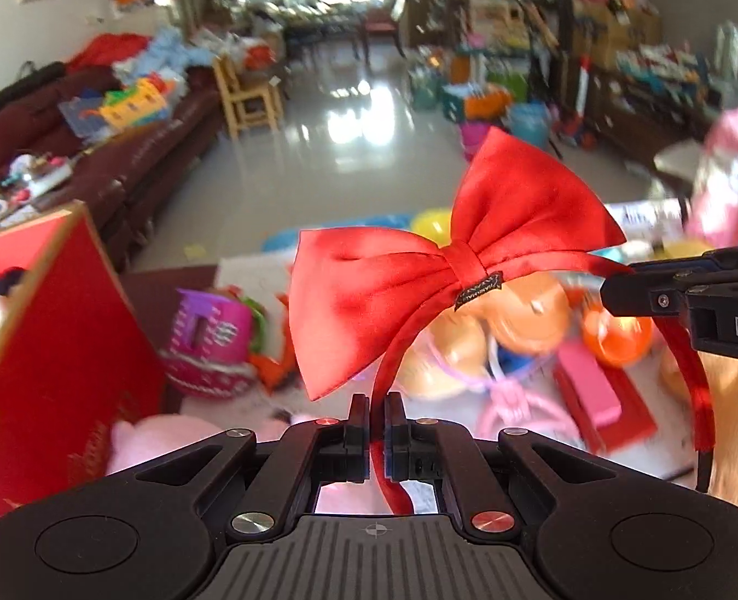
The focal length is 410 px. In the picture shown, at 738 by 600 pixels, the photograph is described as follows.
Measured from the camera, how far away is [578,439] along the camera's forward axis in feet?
1.033

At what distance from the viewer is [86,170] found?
1308 mm

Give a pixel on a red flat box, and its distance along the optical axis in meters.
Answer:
[632, 415], 0.313 meters

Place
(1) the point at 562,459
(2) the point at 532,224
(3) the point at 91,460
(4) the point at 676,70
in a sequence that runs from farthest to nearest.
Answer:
(4) the point at 676,70, (3) the point at 91,460, (2) the point at 532,224, (1) the point at 562,459

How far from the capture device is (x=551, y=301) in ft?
1.218

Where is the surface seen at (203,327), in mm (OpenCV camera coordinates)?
(-167, 28, 390)

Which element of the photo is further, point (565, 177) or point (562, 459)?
point (565, 177)

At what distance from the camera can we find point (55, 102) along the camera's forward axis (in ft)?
4.864

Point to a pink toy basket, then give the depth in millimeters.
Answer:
[214, 339], 386 millimeters

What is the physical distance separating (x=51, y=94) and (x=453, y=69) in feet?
8.658

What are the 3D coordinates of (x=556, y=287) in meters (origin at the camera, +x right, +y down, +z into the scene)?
(0.185, -0.012, 0.375)

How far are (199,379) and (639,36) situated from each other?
245.6 cm

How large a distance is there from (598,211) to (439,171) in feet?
6.022

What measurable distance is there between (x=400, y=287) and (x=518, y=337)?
248mm

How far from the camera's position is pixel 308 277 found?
0.160 metres

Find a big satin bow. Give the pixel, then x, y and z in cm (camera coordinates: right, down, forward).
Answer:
(433, 268), at (2.4, -1.2, 14.9)

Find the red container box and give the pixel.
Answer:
(67, 350)

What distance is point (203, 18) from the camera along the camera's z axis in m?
3.583

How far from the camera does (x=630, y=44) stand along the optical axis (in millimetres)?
1520

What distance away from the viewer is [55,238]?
25.9 cm

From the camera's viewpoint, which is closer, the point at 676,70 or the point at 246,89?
the point at 676,70
